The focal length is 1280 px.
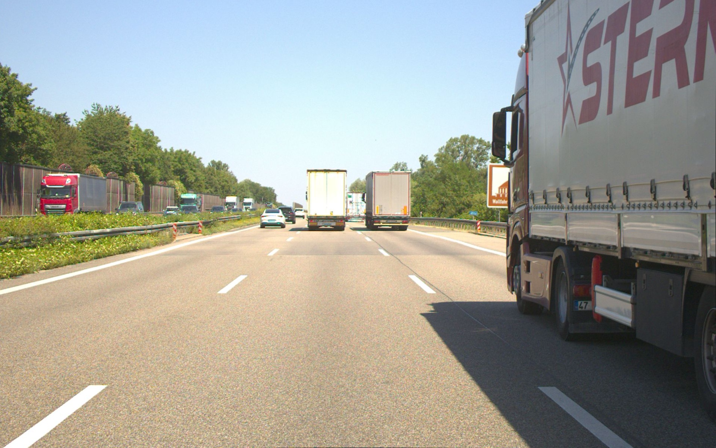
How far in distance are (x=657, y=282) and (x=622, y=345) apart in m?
1.20

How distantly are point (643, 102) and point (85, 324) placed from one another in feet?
28.0

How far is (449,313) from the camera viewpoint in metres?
18.4

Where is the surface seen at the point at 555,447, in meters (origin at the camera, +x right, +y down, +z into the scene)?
(1.28, 1.44, 8.16)

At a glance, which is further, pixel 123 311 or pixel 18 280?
pixel 18 280

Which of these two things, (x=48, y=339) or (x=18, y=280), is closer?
(x=48, y=339)

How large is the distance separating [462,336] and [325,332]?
168 centimetres

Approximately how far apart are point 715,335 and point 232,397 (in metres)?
3.76

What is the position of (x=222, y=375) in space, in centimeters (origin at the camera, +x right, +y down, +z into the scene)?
(-121, 141, 1162)

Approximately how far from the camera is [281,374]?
11629 millimetres

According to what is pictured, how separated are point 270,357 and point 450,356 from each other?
1844 mm

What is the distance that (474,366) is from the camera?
12253mm

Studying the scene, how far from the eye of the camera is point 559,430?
882 centimetres

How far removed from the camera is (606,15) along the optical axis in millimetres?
12361

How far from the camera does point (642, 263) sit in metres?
11.7

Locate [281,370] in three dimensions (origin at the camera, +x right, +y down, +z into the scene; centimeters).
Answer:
(-69, 140, 1196)

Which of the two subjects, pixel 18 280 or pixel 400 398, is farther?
pixel 18 280

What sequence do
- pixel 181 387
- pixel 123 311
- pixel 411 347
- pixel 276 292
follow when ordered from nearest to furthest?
pixel 181 387, pixel 411 347, pixel 123 311, pixel 276 292

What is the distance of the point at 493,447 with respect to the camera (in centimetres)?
808

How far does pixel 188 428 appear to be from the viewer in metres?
8.78

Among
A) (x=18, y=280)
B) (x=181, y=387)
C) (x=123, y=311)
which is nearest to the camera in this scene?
(x=181, y=387)

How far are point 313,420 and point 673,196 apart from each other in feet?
10.7

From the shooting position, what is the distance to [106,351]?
529 inches
